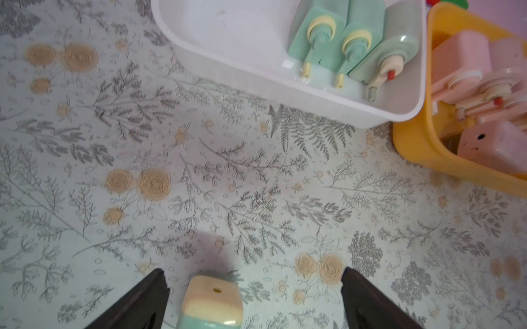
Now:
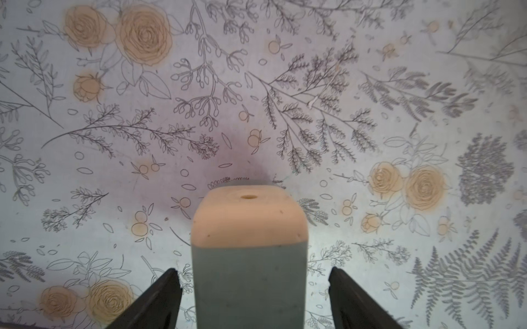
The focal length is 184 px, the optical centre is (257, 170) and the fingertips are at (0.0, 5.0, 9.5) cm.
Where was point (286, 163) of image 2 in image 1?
[240, 257]
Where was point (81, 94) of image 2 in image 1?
[108, 220]
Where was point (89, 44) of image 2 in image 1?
[119, 190]
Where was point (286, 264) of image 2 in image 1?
out of view
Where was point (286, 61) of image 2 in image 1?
[239, 195]
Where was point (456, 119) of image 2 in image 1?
[342, 223]
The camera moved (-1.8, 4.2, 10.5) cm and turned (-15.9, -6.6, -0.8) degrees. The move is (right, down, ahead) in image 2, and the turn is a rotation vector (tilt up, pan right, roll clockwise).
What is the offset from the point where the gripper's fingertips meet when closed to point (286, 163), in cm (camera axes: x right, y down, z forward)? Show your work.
Same point in image 1: (240, 257)
Lens distortion: small, but non-square pixels can throw off triangulation
Depth ≈ 15.3 cm
Right of the camera = (x − centre x) × depth / focal length = (286 − 257) × 15.3 / 184 = 2.4 cm
Down from the camera = (y − centre y) × depth / focal length = (163 − 170) × 15.3 / 184 = -0.6 cm
From the fingertips = (right, down, depth) − fingertips = (2.4, -0.6, 15.3) − (0.0, 5.0, 9.5) = (2.4, -5.6, 5.8) cm
Would the fingertips close on that exact spot? no
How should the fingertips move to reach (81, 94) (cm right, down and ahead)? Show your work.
Same point in image 1: (108, 220)
Lens distortion: small, but non-square pixels can throw off triangulation
Depth ≈ 13.7 cm
Right of the camera ≈ -13.1 cm
Down from the camera ≈ -5.3 cm
From the fingertips = (right, down, depth) − fingertips = (-13.1, -5.3, 13.7) − (0.0, 5.0, 9.5) = (-13.1, -10.3, 4.2) cm
Would the fingertips close on that exact spot? no
